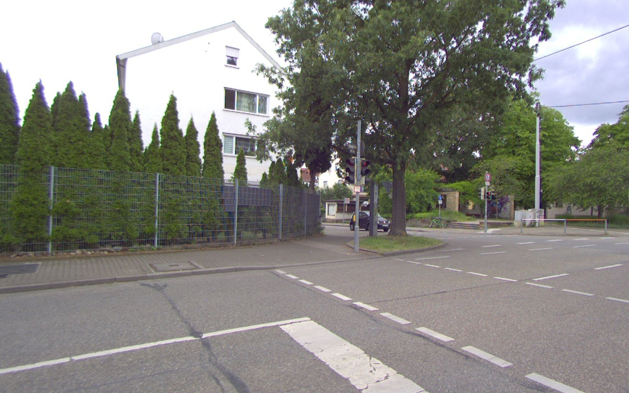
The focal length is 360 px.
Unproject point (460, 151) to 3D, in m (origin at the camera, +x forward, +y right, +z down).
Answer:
(43.83, 17.91, -5.35)

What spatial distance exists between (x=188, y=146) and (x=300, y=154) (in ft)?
26.4

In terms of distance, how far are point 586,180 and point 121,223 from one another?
3352 cm

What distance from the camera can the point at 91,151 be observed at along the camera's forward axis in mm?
9373

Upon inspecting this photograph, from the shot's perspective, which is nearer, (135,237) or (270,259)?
(270,259)

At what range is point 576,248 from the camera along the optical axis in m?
13.3

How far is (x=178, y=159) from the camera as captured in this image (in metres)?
10.6

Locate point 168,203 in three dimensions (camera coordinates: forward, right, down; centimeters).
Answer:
(1043, -428, 19)

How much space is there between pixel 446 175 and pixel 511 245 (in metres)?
36.6

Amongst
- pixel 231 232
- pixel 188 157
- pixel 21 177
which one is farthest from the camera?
pixel 231 232

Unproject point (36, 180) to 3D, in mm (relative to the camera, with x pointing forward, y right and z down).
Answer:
(8582, -6721, -383)

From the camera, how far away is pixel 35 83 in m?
8.80

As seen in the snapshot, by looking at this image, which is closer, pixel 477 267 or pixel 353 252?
pixel 477 267

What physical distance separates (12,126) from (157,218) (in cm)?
396

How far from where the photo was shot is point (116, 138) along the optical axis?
9645 mm

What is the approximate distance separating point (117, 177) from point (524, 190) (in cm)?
4392

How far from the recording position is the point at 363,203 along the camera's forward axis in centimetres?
4957

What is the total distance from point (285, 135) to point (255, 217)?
12.9 ft

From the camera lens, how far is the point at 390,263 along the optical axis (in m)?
9.42

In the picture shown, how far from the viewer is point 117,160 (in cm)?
961

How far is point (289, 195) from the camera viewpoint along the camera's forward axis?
14972mm

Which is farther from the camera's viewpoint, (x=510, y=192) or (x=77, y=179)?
(x=510, y=192)

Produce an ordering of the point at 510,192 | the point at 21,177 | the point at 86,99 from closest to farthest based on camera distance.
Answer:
the point at 21,177 < the point at 86,99 < the point at 510,192
